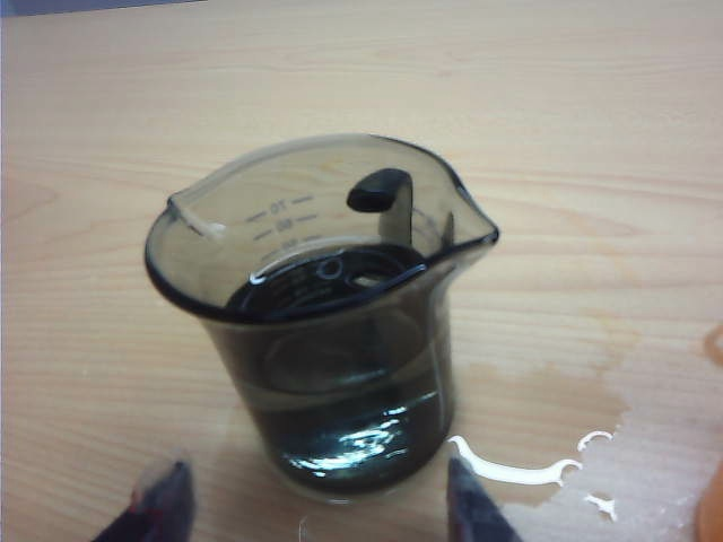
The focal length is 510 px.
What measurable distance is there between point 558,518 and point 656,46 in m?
0.282

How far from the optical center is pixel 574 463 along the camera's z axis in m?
0.114

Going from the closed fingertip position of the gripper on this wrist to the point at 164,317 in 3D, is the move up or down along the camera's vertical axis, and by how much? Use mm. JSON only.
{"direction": "up", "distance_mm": 21}

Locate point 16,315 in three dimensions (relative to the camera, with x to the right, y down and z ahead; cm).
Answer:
(-12.2, 1.6, 17.9)

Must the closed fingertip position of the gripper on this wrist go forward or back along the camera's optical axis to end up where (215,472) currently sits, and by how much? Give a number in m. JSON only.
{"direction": "forward", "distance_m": 0.028}

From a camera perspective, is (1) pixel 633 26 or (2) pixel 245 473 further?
(1) pixel 633 26

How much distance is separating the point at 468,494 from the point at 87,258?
177mm

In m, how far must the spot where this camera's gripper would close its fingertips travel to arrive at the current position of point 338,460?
0.020

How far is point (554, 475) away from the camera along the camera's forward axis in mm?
112

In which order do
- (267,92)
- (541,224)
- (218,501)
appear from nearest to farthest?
1. (218,501)
2. (541,224)
3. (267,92)

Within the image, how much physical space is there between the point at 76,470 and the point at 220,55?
33.3 centimetres

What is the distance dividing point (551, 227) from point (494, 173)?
4.2cm

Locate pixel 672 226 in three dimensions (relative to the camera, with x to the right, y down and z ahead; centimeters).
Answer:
(10.0, -1.4, 17.0)

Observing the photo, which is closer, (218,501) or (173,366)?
(218,501)

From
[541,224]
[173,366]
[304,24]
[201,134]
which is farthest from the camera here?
[304,24]

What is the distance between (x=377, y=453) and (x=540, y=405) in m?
0.042

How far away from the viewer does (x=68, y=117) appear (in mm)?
326

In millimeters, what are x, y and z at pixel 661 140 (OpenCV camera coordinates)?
(120, -53, 212)

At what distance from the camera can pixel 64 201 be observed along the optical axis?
0.240 metres

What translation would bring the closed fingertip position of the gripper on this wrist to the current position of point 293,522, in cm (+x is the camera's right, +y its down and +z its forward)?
(-0.7, 1.8, 1.7)

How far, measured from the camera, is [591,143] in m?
0.218

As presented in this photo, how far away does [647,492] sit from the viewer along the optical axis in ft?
0.352

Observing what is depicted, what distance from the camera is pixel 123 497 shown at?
12.2cm

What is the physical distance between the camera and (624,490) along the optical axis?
108 mm

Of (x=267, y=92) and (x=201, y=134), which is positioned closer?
(x=201, y=134)

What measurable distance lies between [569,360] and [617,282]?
3.5cm

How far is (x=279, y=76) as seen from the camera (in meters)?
0.335
